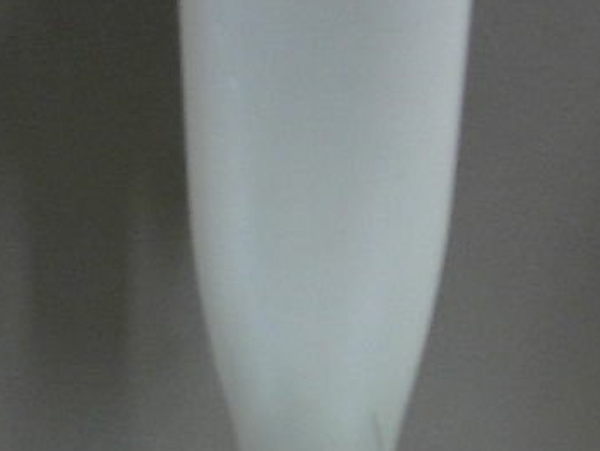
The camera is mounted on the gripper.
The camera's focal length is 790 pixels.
Guess how far point x=64, y=129 is from the lens. Measure in centimeters. Tell me briefly.

Its depth is about 20.4 cm.

how much deeper in the frame is point x=486, y=405 than point x=131, y=184
Measure in centimeters. Tell me briefly.

by 3.9 cm

how much farther is point x=42, y=103 compared to point x=247, y=158
Measure in centimeters. Tell me briefly.

Approximately 8.1 cm.

Give me the depth of point x=324, y=244. Measure in centimeters. Tell me briefly.

Point x=324, y=244 sits about 11.9 cm away.

What's the depth to point x=470, y=360? Measure in centimeters. Tell me briefly.

Roughly 24.5 cm from the viewpoint.

Length of the straight line joining point x=131, y=184 and point x=42, y=103? Measure in centimeters. Tell me briefly.

It's about 3.0 cm.

